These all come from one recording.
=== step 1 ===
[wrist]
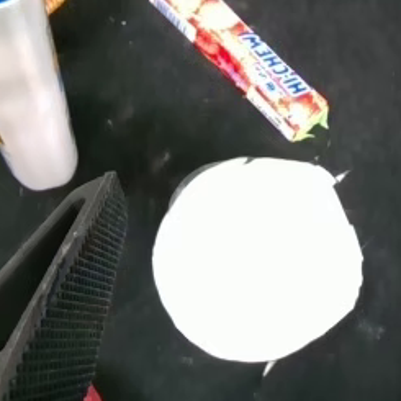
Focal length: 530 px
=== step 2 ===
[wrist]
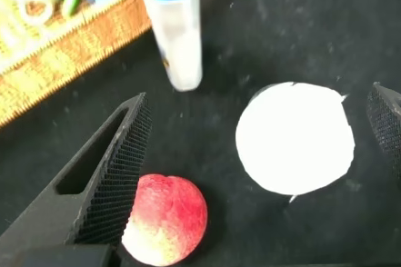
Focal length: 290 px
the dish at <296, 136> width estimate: 105 mm
